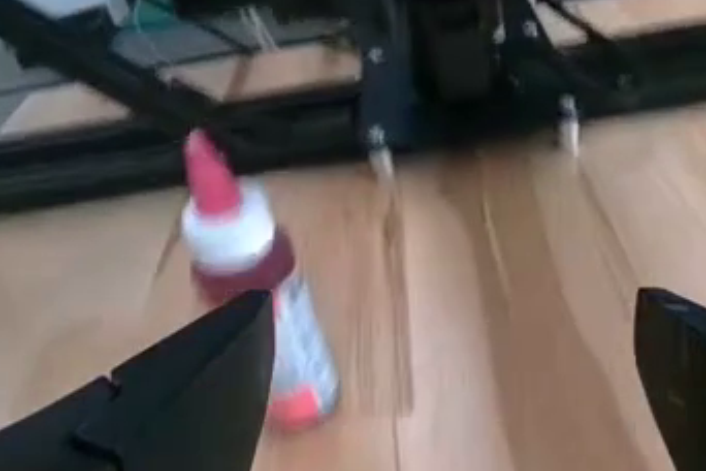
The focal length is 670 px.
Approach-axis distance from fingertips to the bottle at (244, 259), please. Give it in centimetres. Roughly 9.3 centimetres
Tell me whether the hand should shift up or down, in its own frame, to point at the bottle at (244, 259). Down
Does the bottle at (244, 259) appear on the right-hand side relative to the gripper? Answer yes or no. No
